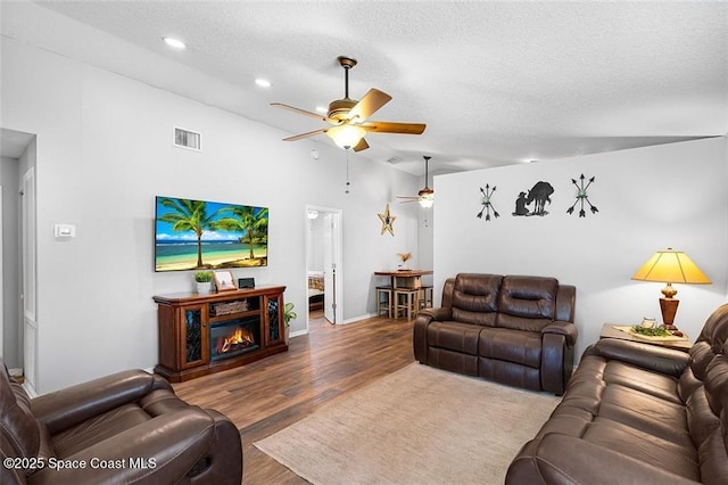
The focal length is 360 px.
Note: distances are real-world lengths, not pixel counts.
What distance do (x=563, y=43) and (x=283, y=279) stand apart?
14.7ft

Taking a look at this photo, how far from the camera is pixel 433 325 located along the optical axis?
4.22 meters

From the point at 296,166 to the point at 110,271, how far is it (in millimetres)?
2971

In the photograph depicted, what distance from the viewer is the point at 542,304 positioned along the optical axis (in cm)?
404

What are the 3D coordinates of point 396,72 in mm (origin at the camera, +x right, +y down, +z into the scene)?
(309, -1623, 3438)

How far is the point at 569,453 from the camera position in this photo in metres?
1.36

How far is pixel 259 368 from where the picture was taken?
4281 mm

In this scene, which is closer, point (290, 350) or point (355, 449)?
point (355, 449)

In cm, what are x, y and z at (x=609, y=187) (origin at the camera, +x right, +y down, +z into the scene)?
(279, -63, 410)

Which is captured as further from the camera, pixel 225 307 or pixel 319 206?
pixel 319 206

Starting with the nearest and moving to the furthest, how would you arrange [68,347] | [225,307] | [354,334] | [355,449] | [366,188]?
[355,449] < [68,347] < [225,307] < [354,334] < [366,188]

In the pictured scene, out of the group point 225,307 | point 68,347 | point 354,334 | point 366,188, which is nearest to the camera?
point 68,347

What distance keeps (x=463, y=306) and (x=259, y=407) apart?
263 cm

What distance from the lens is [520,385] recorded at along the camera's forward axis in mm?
3602

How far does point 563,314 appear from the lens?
12.8ft

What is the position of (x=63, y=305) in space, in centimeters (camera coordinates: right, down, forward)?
(-287, 60, 343)

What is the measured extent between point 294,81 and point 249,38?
813mm

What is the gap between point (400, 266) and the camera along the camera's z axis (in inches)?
325

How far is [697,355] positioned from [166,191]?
16.5 ft

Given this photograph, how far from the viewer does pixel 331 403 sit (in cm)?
329

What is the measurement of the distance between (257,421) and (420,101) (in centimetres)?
366

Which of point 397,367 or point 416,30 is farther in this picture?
point 397,367

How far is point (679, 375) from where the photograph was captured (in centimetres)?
258
